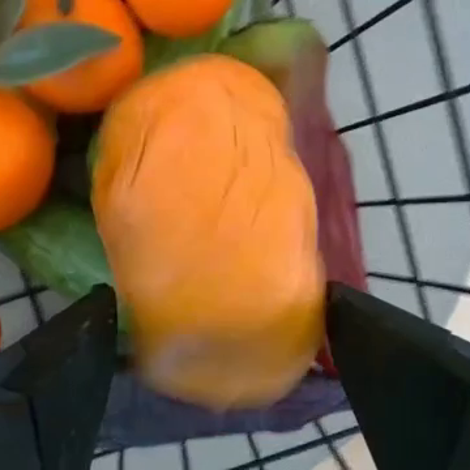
Q: In the wrist cam view, is the smooth oblong orange fruit at (209,223) up or down from where the gripper points, and by how much? Use centimeters.
A: up: 2.4 centimetres
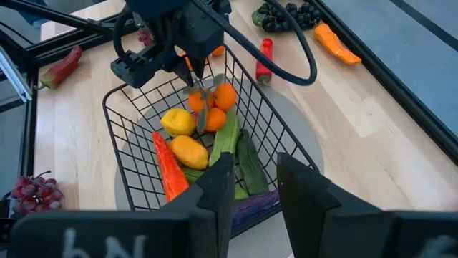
Q: In the wrist cam view, is the red pepper at (166,172) up or down from where the gripper points, and by how much? Use centimeters.
A: down: 13.4 centimetres
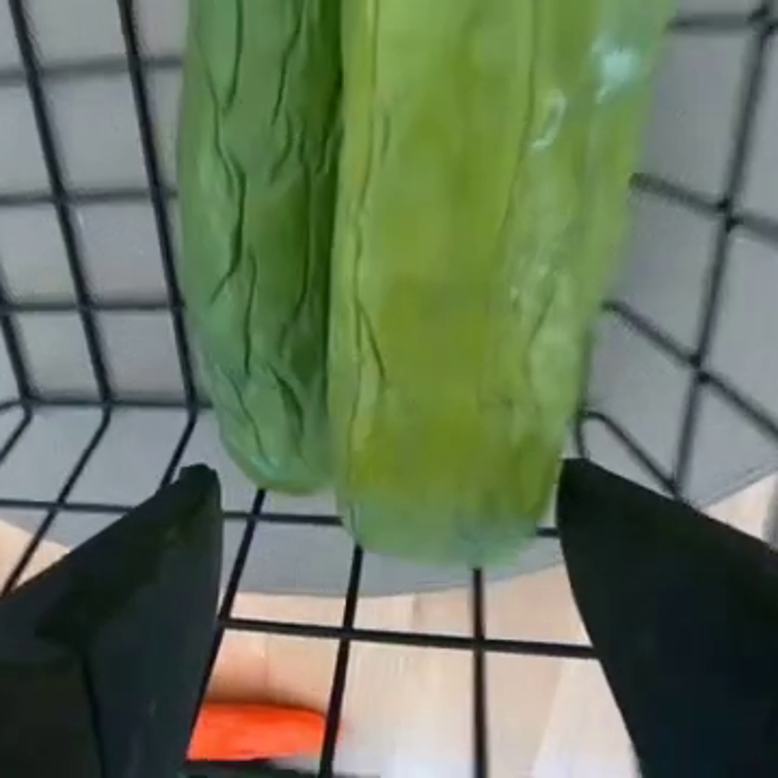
Q: In the wrist cam view, is the cucumbers at (441,258) up or down from where the gripper points, and by how much? Use centimeters.
A: up: 4.0 centimetres
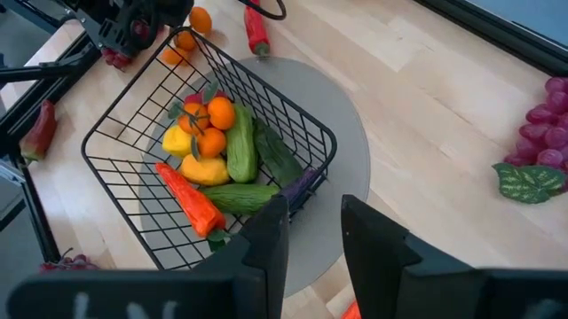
Q: In the wrist cam view, is the small red pepper at (256,31) up or down from where the gripper points, and by how much? Use centimeters.
A: up: 8.5 centimetres
